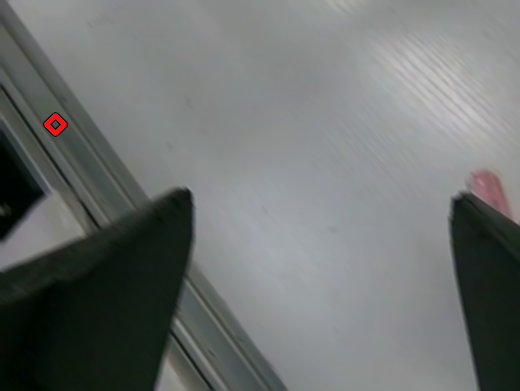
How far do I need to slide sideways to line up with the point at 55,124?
26.3 centimetres left, roughly.

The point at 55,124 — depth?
50.2 centimetres from the camera.

